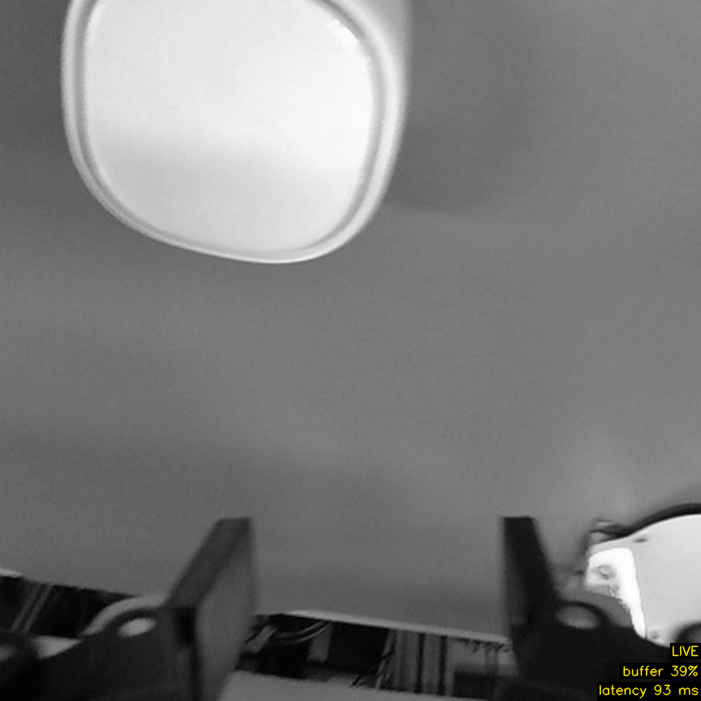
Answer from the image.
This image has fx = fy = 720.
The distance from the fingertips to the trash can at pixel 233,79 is 19cm.
